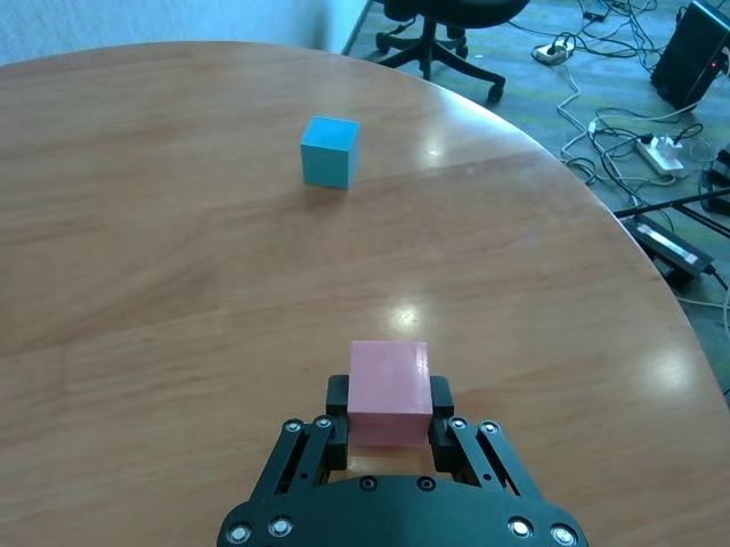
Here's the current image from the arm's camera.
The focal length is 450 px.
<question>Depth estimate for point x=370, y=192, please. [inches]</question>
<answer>11.2 inches</answer>
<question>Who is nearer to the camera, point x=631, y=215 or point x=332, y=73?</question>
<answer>point x=332, y=73</answer>
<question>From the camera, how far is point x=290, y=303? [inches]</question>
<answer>9.1 inches</answer>
